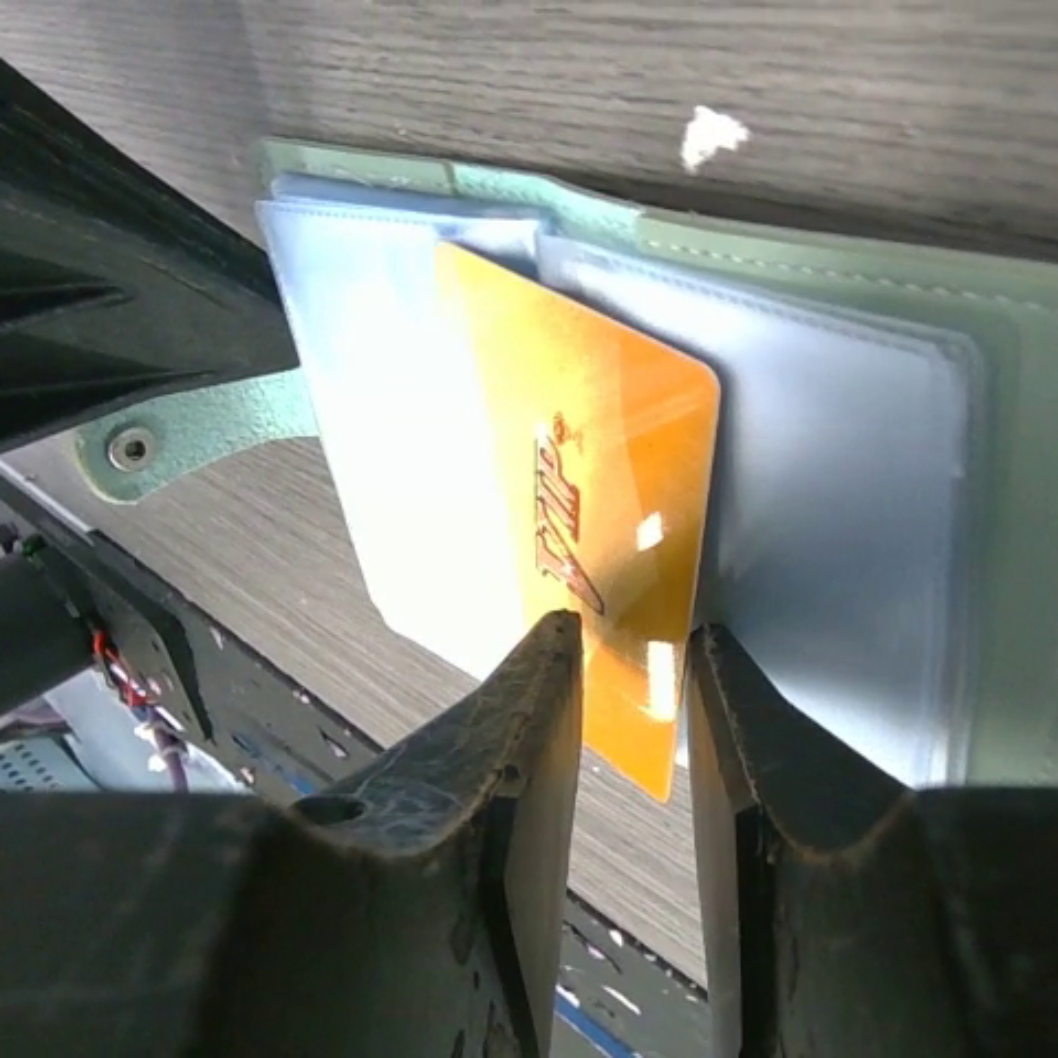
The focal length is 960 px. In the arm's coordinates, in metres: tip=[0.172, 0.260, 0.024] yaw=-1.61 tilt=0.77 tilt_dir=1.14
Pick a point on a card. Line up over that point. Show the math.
Card: pixel (596, 395)
Going straight down, the gripper lands at: (635, 637)
Gap right in the picture ≈ -0.010 m
Gap up in the picture ≈ 0.039 m
Picture right, in the arm's axes = (cos(yaw), sin(yaw)) = (cos(-1.61), sin(-1.61)) = (-0.039, -0.999)
Picture up, in the arm's axes = (-sin(yaw), cos(yaw)) = (0.999, -0.039)
Move = gap right × picture right + gap up × picture up = -0.010 × (-0.039, -0.999) + 0.039 × (0.999, -0.039) = (0.039, 0.008) m
New position = tip + move = (0.172, 0.260) + (0.039, 0.008) = (0.211, 0.268) m
Length of the move = √(0.039² + 0.008²) = 0.040 m
Lined up before moving (within 0.02 m)? 0.040 ≥ 0.02, so no
